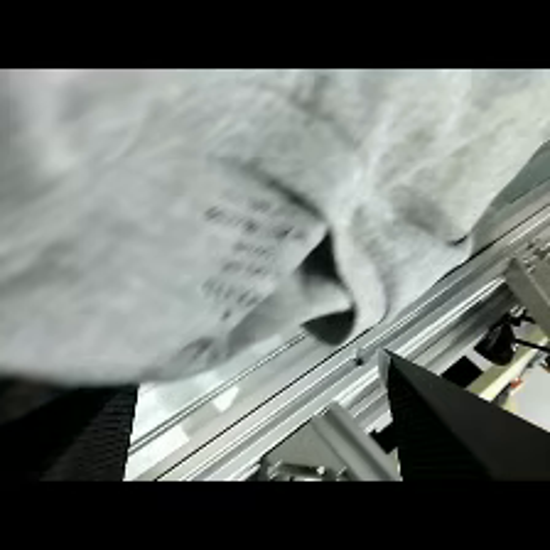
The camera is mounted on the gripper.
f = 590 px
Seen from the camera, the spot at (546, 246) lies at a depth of 16 in.
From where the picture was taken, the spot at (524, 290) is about 16 in away.
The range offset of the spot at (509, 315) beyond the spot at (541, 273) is 5 in.
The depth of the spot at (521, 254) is 16 in.
